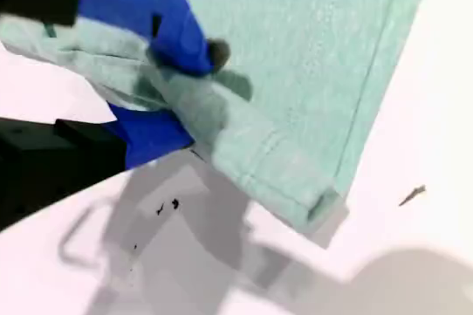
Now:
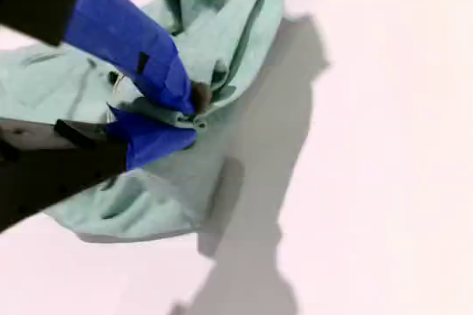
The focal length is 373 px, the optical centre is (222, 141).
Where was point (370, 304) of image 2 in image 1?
[456, 197]
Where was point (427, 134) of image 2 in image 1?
out of view
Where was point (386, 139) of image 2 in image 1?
out of view
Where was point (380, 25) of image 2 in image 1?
out of view
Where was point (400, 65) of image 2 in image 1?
out of view
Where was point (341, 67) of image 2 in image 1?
out of view
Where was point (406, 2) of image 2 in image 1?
out of view
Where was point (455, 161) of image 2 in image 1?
out of view
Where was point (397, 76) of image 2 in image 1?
out of view
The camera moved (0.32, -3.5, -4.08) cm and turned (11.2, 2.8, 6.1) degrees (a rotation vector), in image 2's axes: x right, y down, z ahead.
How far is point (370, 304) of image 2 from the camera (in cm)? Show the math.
Same point in image 1: (456, 197)
Lens distortion: too large to triangulate
Depth by eye ≈ 13.2 cm
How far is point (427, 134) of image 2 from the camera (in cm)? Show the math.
Same point in image 1: out of view, so can't triangulate
Depth by eye ≈ 13.7 cm
